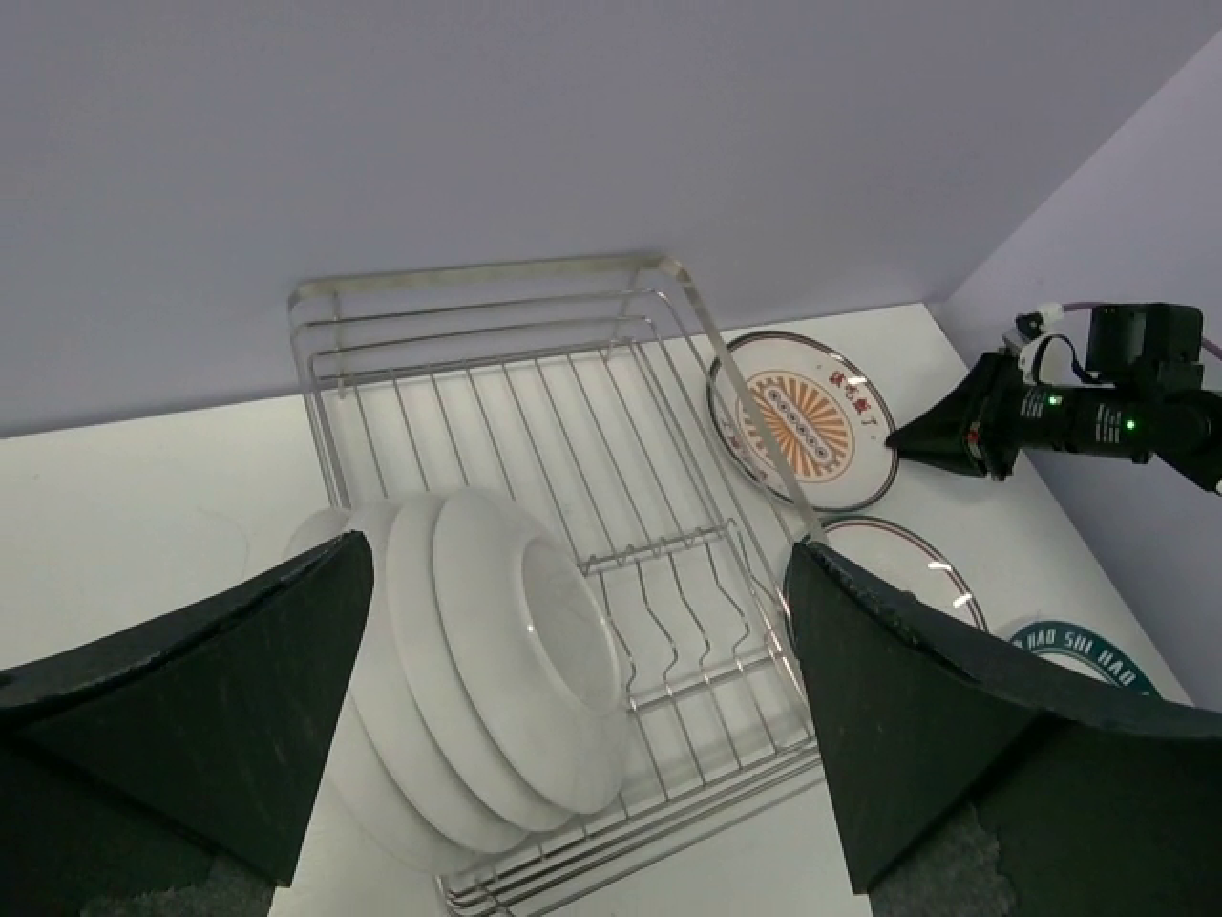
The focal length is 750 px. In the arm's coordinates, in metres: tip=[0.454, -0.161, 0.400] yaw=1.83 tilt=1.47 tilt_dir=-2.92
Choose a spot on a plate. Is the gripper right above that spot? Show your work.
Plate: pixel (527, 631)
Where the gripper would land: (444, 767)
Gap right in the picture ≈ 0.034 m
Gap up in the picture ≈ 0.069 m
Picture right, in the arm's axes = (cos(yaw), sin(yaw)) = (cos(1.83), sin(1.83)) = (-0.256, 0.967)
Picture up, in the arm's axes = (-sin(yaw), cos(yaw)) = (-0.967, -0.256)
Move = gap right × picture right + gap up × picture up = 0.034 × (-0.256, 0.967) + 0.069 × (-0.967, -0.256) = (-0.075, 0.015) m
New position = tip + move = (0.454, -0.161) + (-0.075, 0.015) = (0.379, -0.146) m
Length of the move = √((-0.075)² + 0.015²) = 0.076 m
Lined up (within 0.02 m)? 0.076 ≥ 0.02, so no
